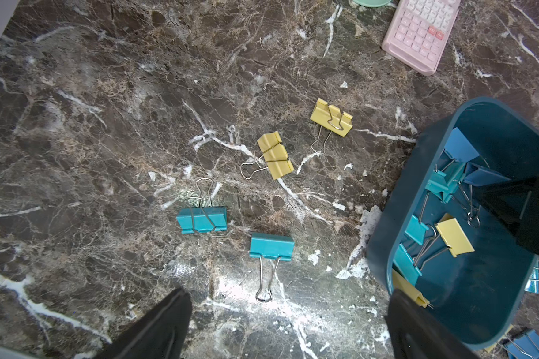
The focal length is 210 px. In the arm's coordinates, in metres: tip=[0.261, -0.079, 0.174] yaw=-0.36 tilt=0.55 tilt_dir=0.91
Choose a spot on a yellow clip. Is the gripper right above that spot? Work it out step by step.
Yellow clip: at (340, 125)
Going straight down, the gripper lands at: (265, 237)
Offset right in the image ≈ 0.081 m
Offset up in the image ≈ 0.118 m
Image right, in the arm's axes = (cos(yaw), sin(yaw)) = (cos(-0.36), sin(-0.36)) = (0.936, -0.352)
Image up, in the arm's axes = (-sin(yaw), cos(yaw)) = (0.352, 0.936)
Move = offset right · image right + offset up · image up = 0.081 · (0.936, -0.352) + 0.118 · (0.352, 0.936) = (0.117, 0.082) m
Target = tip + move = (0.261, -0.079) + (0.117, 0.082) = (0.378, 0.003) m
Distance to move = √(0.117² + 0.082²) = 0.143 m
Lined up (within 0.02 m)? 0.143 ≥ 0.02, so no
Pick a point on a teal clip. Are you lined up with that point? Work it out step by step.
Teal clip: at (272, 246)
Going straight down, the gripper lands at: (265, 237)
Offset right in the image ≈ 0.008 m
Offset up in the image ≈ -0.011 m
Image right, in the arm's axes = (cos(yaw), sin(yaw)) = (cos(-0.36), sin(-0.36)) = (0.936, -0.352)
Image up, in the arm's axes = (-sin(yaw), cos(yaw)) = (0.352, 0.936)
Move = offset right · image right + offset up · image up = 0.008 · (0.936, -0.352) + (-0.011) · (0.352, 0.936) = (0.004, -0.013) m
Target = tip + move = (0.261, -0.079) + (0.004, -0.013) = (0.265, -0.092) m
Distance to move = √(0.004² + (-0.013)²) = 0.014 m
Lined up (within 0.02 m)? 0.014 < 0.02, so yes
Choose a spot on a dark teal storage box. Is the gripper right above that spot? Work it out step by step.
Dark teal storage box: at (472, 286)
Going straight down, the gripper lands at: (265, 237)
Offset right in the image ≈ 0.259 m
Offset up in the image ≈ -0.063 m
Image right, in the arm's axes = (cos(yaw), sin(yaw)) = (cos(-0.36), sin(-0.36)) = (0.936, -0.352)
Image up, in the arm's axes = (-sin(yaw), cos(yaw)) = (0.352, 0.936)
Move = offset right · image right + offset up · image up = 0.259 · (0.936, -0.352) + (-0.063) · (0.352, 0.936) = (0.220, -0.150) m
Target = tip + move = (0.261, -0.079) + (0.220, -0.150) = (0.481, -0.229) m
Distance to move = √(0.220² + (-0.150)²) = 0.266 m
Lined up (within 0.02 m)? 0.266 ≥ 0.02, so no
